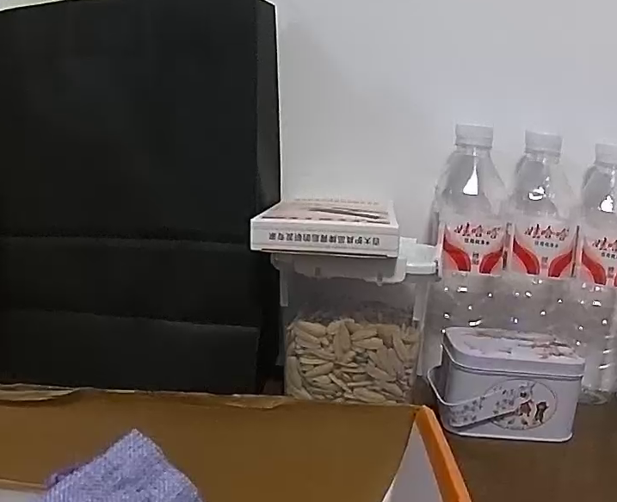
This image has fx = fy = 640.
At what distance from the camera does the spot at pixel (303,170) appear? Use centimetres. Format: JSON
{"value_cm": 57.4}
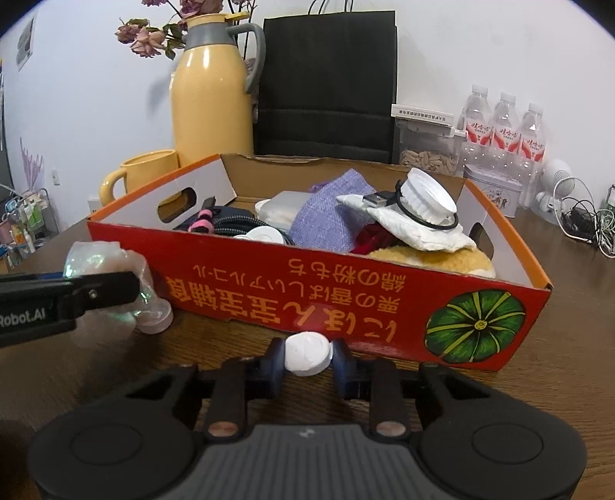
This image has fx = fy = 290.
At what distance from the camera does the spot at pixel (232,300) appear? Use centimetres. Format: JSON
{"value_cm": 17.4}
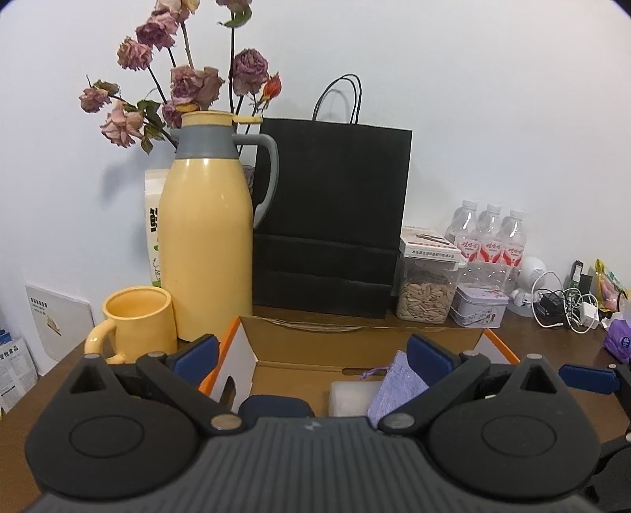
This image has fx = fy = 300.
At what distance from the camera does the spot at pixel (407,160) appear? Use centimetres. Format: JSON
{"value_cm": 43.2}
